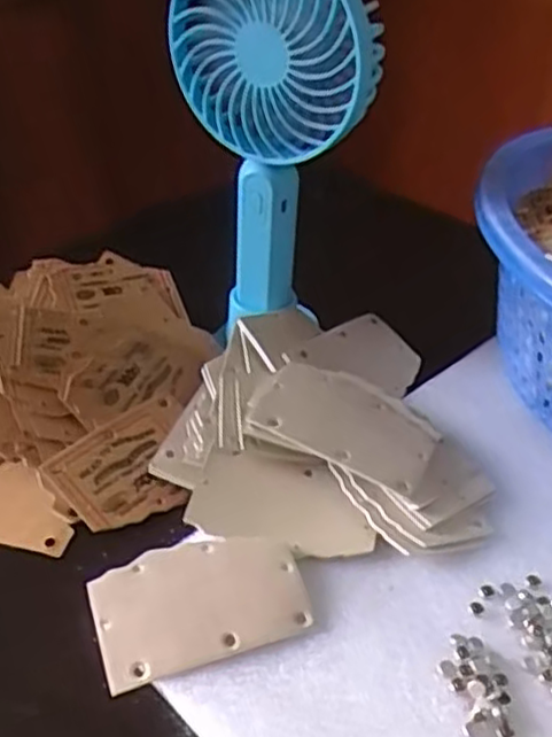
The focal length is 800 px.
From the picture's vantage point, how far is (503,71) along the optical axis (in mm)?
1393

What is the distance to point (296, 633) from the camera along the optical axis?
318 mm

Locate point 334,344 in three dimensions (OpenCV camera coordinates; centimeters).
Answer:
(3.3, -1.3, 44.7)

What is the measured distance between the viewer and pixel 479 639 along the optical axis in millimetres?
320

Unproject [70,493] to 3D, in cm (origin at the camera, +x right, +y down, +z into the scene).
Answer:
(-9.5, 5.8, 37.1)

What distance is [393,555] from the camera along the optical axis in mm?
352

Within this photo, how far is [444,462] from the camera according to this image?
0.380m

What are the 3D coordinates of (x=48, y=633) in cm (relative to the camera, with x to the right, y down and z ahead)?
(-9.2, 10.8, 32.4)

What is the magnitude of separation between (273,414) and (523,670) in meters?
0.154

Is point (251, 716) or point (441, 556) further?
point (441, 556)

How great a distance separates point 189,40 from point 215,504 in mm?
220

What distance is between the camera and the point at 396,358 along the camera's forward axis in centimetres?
47.5

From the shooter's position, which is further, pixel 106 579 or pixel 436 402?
pixel 436 402

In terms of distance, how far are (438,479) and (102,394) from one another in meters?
0.170

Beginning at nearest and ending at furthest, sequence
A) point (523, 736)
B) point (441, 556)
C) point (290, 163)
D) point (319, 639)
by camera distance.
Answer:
point (523, 736)
point (319, 639)
point (441, 556)
point (290, 163)

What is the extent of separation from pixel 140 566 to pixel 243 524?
0.048m

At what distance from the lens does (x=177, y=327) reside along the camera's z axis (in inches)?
17.83

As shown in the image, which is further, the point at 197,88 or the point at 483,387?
the point at 483,387

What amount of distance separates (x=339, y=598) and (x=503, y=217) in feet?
0.633

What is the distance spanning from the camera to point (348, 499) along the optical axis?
36.7 cm

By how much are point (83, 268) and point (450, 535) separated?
0.836 ft

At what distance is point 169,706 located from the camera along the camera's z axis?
11.72 inches

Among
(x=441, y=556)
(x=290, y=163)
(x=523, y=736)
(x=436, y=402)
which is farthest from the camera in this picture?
(x=436, y=402)
